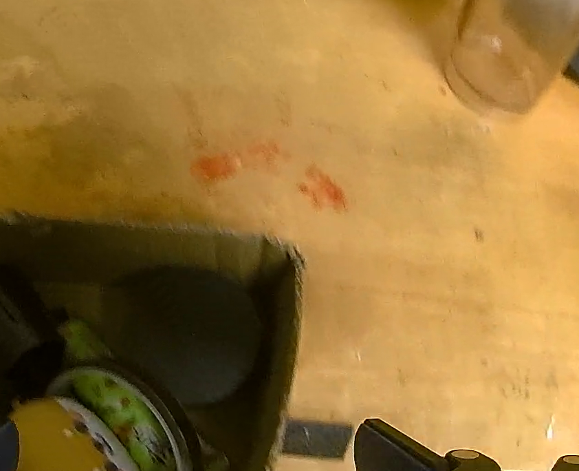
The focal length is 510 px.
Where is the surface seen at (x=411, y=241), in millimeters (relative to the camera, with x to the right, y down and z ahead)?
(69, 2, 287)

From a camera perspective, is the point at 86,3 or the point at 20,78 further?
the point at 86,3

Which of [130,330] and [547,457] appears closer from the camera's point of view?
[130,330]

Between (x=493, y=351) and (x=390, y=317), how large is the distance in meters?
0.063

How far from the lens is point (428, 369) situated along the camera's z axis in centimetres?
25.7

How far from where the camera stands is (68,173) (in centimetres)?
28.7

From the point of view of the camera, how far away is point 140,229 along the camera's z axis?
198mm

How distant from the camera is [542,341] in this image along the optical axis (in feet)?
0.884

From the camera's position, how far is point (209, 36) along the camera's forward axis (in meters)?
0.343

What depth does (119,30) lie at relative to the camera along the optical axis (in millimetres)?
342

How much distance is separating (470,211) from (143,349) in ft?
0.673

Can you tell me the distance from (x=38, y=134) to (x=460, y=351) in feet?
0.925

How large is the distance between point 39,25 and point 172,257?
0.254m

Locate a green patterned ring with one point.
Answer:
(124, 417)

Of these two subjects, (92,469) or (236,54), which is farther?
(236,54)

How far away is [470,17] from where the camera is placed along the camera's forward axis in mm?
291

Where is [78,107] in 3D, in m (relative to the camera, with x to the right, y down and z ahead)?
(-0.132, -0.086, 0.309)

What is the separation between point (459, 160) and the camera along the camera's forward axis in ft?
1.033
